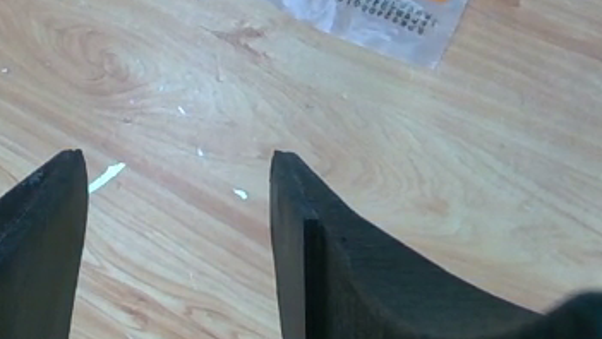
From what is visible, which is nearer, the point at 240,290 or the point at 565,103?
the point at 565,103

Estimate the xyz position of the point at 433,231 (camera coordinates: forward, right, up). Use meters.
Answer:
(0.325, 0.054, -0.025)

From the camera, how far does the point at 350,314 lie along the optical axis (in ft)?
0.254

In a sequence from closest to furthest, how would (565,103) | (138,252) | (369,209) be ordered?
1. (565,103)
2. (369,209)
3. (138,252)

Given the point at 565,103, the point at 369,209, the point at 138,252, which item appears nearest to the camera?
the point at 565,103

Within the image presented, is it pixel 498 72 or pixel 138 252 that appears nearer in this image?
pixel 498 72

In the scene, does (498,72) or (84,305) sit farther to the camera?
(84,305)

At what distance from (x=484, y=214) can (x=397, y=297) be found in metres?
0.248

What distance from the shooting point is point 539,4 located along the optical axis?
11.80 inches

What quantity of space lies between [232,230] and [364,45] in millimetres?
103

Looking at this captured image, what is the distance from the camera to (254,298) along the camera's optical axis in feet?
1.138

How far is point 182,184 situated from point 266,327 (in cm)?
7.6

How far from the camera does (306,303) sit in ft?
0.318

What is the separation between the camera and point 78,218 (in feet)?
0.435

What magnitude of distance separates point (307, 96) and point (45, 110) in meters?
0.130

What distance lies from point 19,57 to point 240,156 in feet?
0.400

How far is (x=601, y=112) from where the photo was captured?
304 mm

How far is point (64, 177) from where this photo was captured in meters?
0.124

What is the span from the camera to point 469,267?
0.326 meters

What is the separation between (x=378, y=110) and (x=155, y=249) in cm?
12.4

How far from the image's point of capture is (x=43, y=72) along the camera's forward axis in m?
0.346

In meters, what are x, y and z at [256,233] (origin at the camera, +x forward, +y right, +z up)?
(0.340, -0.021, -0.028)

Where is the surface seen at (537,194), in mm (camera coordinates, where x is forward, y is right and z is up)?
(314, 93, -9)
